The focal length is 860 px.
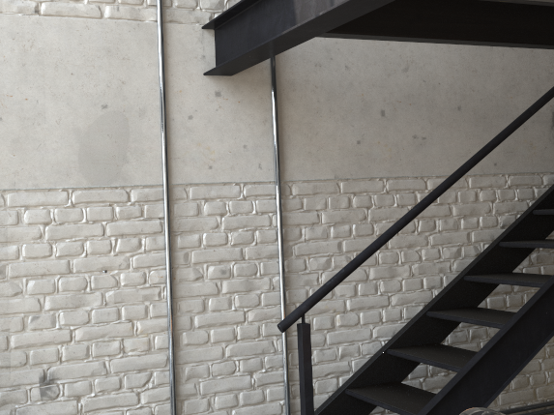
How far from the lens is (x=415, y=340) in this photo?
439 cm

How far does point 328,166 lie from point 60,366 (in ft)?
5.28

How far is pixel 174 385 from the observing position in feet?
13.5

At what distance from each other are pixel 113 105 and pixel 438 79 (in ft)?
5.97

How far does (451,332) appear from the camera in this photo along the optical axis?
474 centimetres

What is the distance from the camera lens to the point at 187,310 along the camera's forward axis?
4170 millimetres

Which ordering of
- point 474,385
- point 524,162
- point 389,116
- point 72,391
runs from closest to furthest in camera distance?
point 474,385 → point 72,391 → point 389,116 → point 524,162

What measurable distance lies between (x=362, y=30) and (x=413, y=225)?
1.56 m

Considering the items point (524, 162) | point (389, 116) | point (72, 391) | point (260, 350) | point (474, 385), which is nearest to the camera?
point (474, 385)

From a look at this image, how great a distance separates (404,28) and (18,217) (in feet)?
6.16

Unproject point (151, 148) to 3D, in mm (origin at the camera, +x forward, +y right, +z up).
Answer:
(4108, -592, 282)

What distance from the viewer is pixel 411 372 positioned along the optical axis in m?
4.63

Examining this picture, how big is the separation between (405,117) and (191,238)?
1365 millimetres

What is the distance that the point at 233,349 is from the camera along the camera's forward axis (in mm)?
4249

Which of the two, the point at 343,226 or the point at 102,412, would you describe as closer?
the point at 102,412

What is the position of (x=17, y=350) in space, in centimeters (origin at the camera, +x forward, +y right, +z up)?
(388, -112, -62)

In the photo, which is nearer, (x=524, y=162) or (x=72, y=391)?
(x=72, y=391)

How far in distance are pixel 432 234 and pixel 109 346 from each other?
1820mm

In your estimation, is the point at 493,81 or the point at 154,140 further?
the point at 493,81

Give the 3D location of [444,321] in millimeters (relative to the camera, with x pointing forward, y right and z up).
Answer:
(4458, 874, -596)

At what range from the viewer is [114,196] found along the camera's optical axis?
159 inches

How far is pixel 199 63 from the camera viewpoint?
13.8 ft

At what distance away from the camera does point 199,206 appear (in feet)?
13.8
